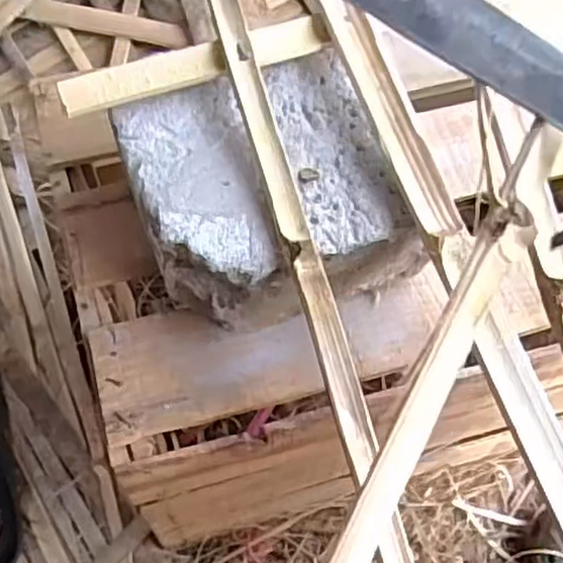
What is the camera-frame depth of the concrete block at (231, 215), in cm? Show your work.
Edge pixels: (146, 235), (387, 162)
True size parallel to the image plane ≈ 17.8 cm
Size in pixels = sqrt((387 - 146)^2 + (235 - 162)^2) = 252 px
Focal length ≈ 700 px
Depth = focal length * true size / size in pixels = 700 * 17.8 / 252 = 49.4 cm
